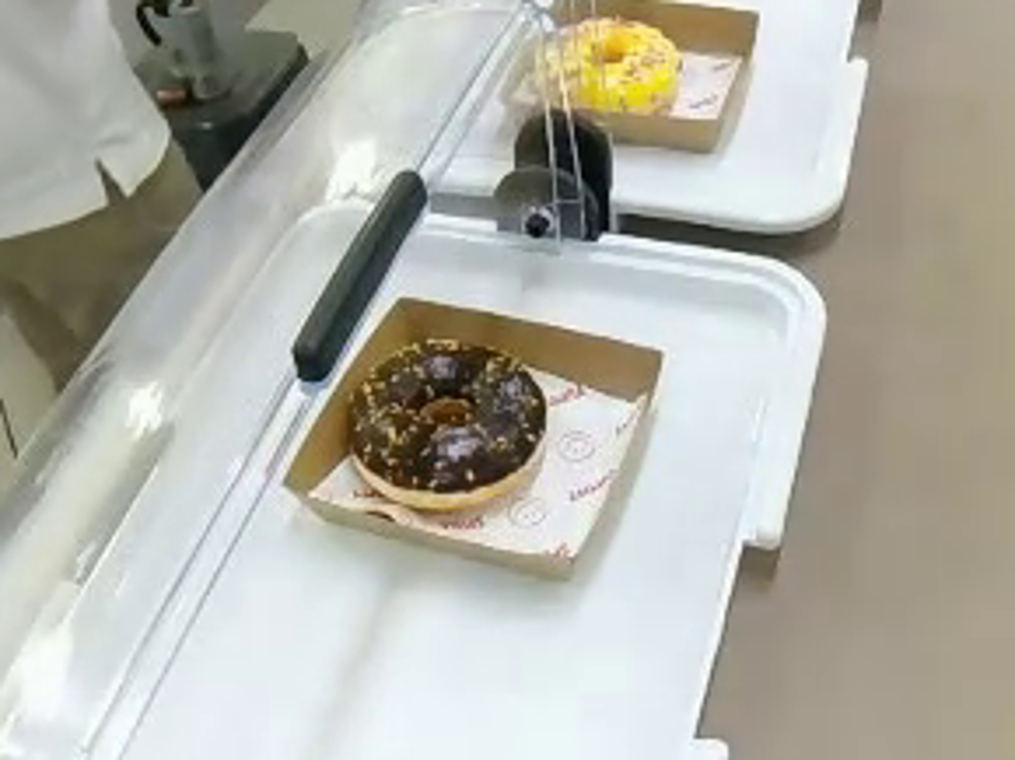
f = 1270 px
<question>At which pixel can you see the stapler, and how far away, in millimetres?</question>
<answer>I don't see any stapler in this image.</answer>
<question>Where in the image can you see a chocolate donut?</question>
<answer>(x=449, y=411)</answer>
